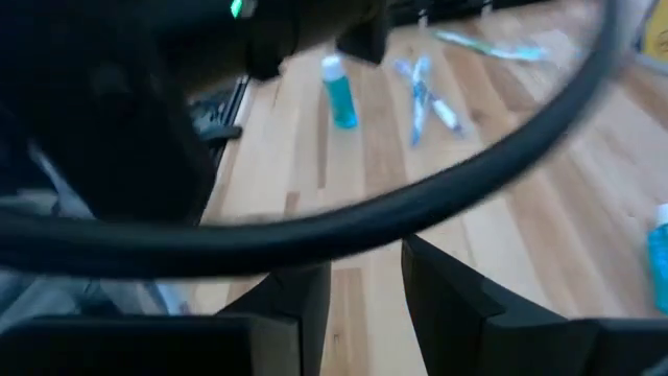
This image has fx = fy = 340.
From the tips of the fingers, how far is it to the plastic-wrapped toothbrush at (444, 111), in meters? 0.350 m
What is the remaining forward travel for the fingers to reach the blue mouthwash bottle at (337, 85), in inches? 12.6 in
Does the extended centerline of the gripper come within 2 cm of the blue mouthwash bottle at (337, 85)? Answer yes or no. no
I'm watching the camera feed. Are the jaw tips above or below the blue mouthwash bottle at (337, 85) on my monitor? below
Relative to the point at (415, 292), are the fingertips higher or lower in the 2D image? higher
